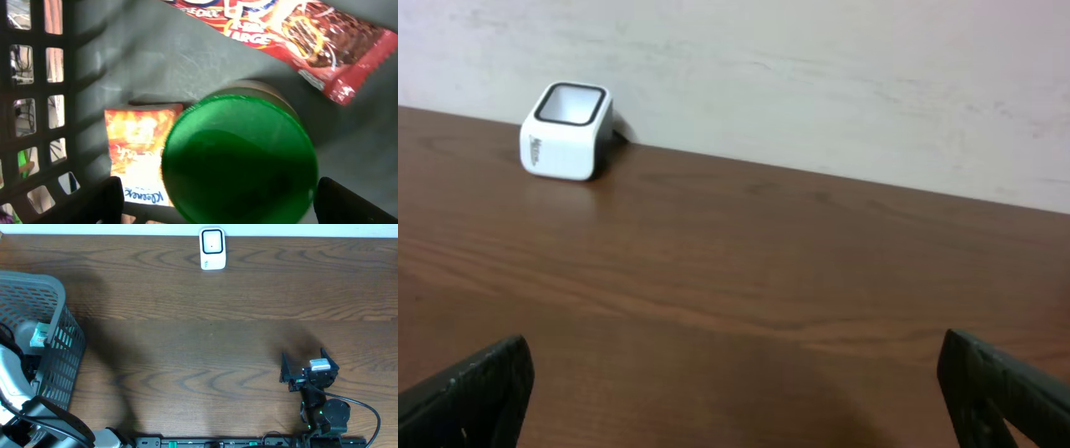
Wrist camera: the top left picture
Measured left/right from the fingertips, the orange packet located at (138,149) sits 53 mm to the left.
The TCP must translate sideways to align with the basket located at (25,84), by 124 mm to the left.
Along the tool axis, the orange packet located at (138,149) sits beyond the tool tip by 63 mm.
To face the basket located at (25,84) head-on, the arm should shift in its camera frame up.
